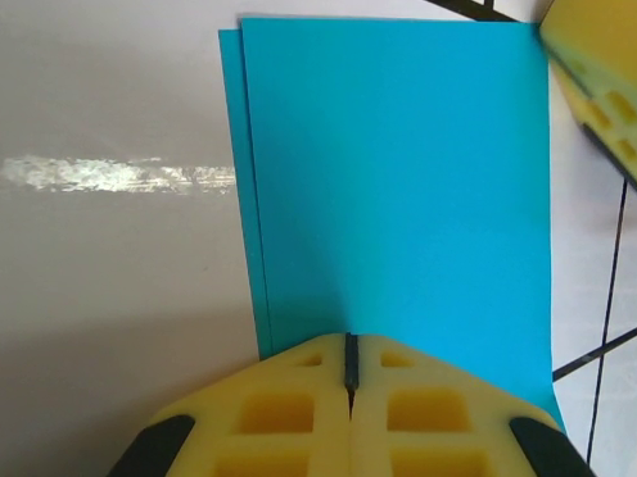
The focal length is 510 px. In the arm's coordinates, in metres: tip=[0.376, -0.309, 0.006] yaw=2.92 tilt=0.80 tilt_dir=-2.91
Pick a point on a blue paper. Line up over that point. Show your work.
Blue paper: pixel (392, 139)
Going straight down, the gripper lands at: (339, 353)
Gap right in the image ≈ 0.014 m
Gap up in the image ≈ 0.040 m
Image right, in the arm's axes = (cos(yaw), sin(yaw)) = (cos(2.92), sin(2.92)) = (-0.976, 0.220)
Image up, in the arm's axes = (-sin(yaw), cos(yaw)) = (-0.220, -0.976)
Move = gap right * image right + gap up * image up = 0.014 * (-0.976, 0.220) + 0.040 * (-0.220, -0.976) = (-0.022, -0.036) m
Target = tip + move = (0.376, -0.309) + (-0.022, -0.036) = (0.354, -0.345) m
Distance to move = sqrt((-0.022)^2 + (-0.036)^2) = 0.042 m
Lined up before moving (within 0.02 m)? 0.042 >= 0.02, so no
